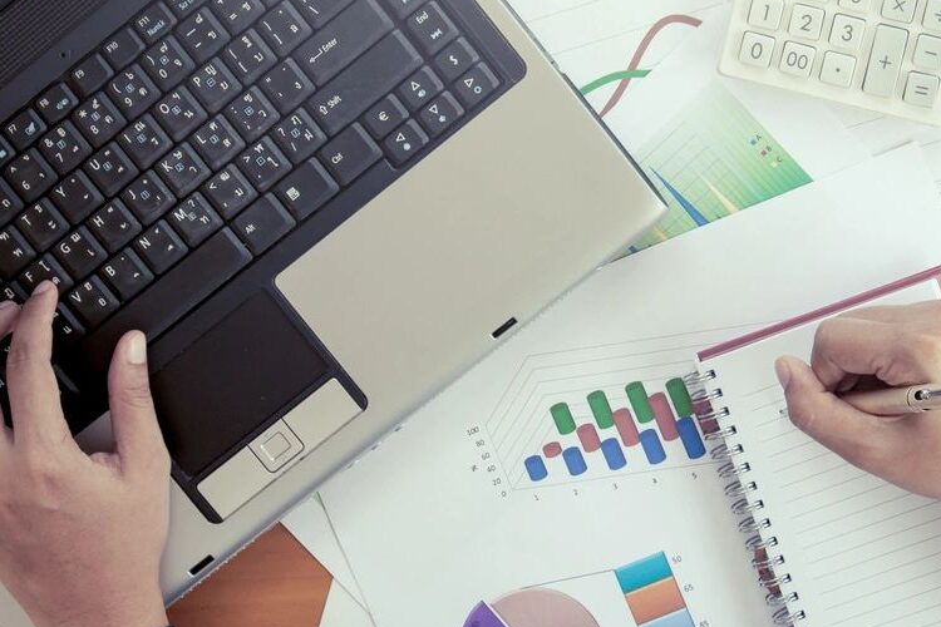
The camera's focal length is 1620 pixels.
Query: open gripper how much for the keyboard key near 343,40 in centimetres?
Result: approximately 4.0 cm
Query: How long is the laptop touchpad in actual size in centimetres?
Result: approximately 7.3 cm
Query: What is the distance between the camera and the pen in centimetres?
Result: approximately 63.7 cm
